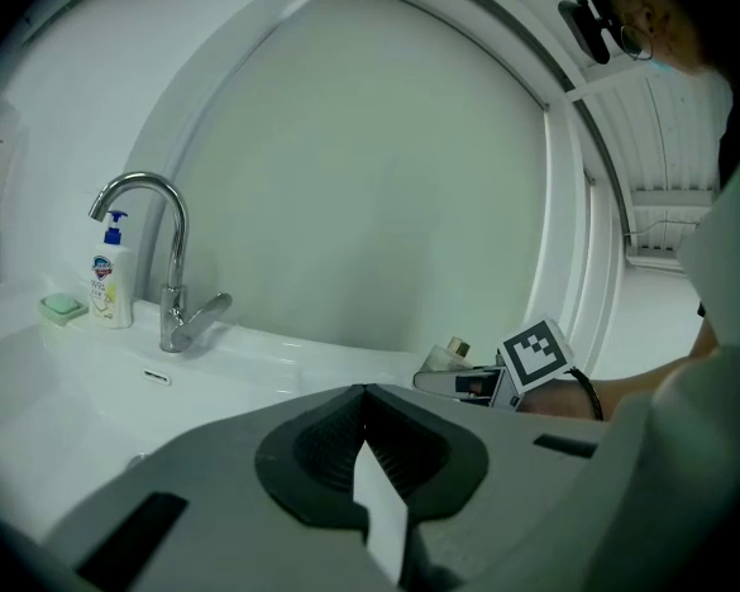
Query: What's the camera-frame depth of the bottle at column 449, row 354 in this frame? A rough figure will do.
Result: approx. 0.26 metres
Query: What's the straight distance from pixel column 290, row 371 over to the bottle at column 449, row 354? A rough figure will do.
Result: approx. 0.28 metres
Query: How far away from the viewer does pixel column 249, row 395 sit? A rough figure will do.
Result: approx. 0.25 metres
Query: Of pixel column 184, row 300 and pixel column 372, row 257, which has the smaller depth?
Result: pixel column 184, row 300
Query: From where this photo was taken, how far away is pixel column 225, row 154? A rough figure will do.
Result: approx. 0.36 metres
